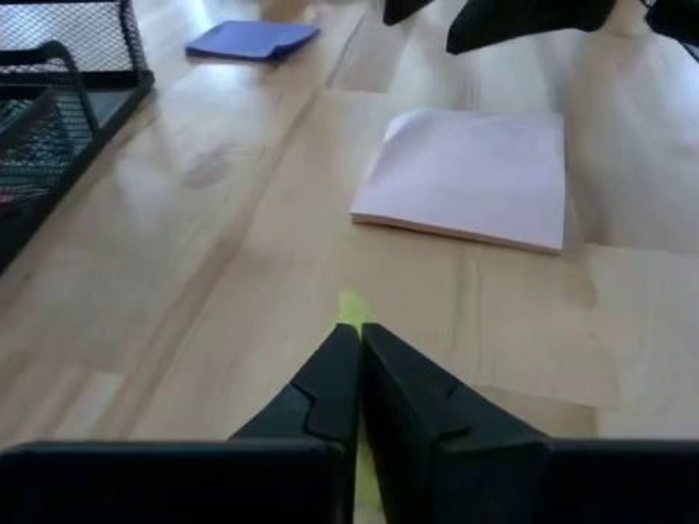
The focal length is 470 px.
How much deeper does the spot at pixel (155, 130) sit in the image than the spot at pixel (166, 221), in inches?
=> approx. 2.3 inches
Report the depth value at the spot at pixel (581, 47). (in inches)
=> approx. 13.2 inches
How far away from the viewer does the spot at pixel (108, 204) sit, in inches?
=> approx. 7.6 inches
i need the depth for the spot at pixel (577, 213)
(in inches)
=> approx. 7.5 inches
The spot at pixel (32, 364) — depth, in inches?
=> approx. 5.2 inches
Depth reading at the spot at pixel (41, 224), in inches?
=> approx. 7.2 inches
